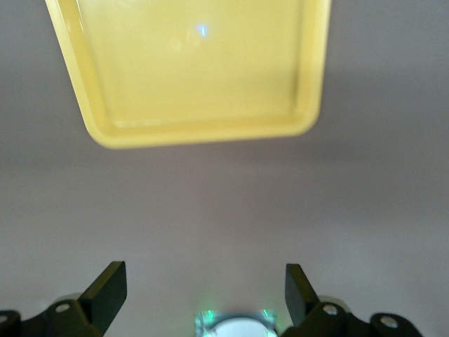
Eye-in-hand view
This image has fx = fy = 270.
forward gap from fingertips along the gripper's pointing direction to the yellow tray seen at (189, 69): 9.3 in
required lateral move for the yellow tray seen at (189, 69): left
